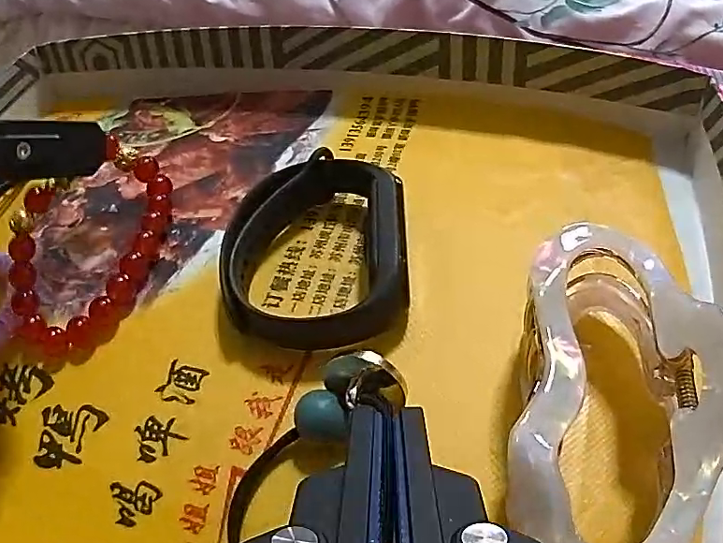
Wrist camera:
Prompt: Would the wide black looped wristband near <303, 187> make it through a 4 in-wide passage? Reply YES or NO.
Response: YES

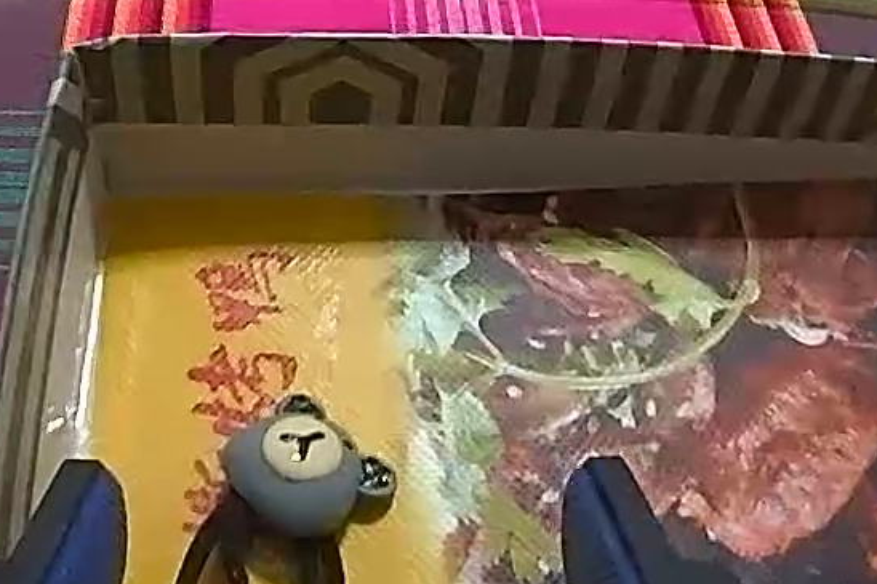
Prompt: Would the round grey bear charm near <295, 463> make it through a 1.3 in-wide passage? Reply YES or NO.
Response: YES

